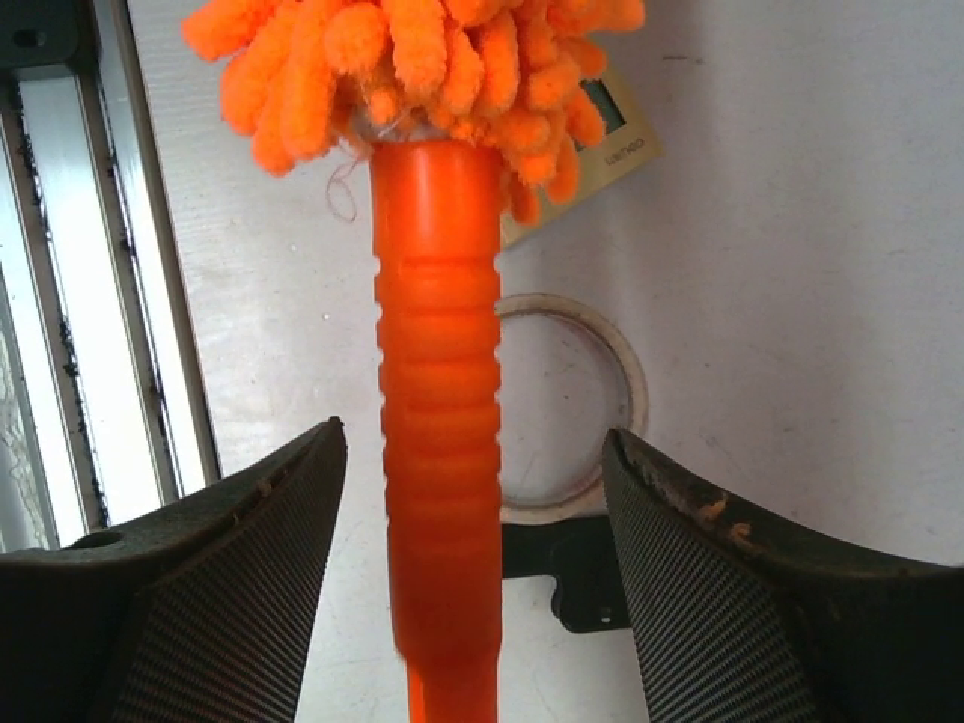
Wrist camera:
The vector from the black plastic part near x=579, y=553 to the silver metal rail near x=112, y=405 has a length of 0.195 meters.
